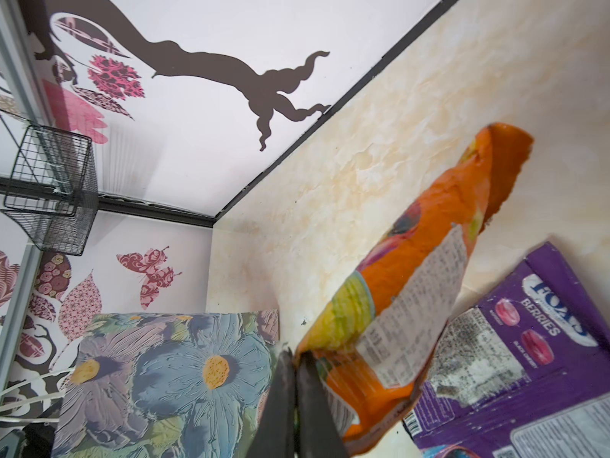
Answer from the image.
What's the depth of point (541, 360) in this frame? Measure in cm. Roughly is fine. Spell it out.
sixteen centimetres
Report the depth value at point (195, 391). Measure in cm. Roughly is fine. Spell it out.
thirty-two centimetres
Where along the depth axis is point (124, 78), counting from the camera? Measure in cm. Roughly is fine. Spell it out.
forty centimetres
Camera-to-point (239, 53) range? Measure in cm. Roughly is fine. Spell it out.
thirty-seven centimetres
I want the one farther from the camera, point (70, 365) or point (0, 47).
point (70, 365)
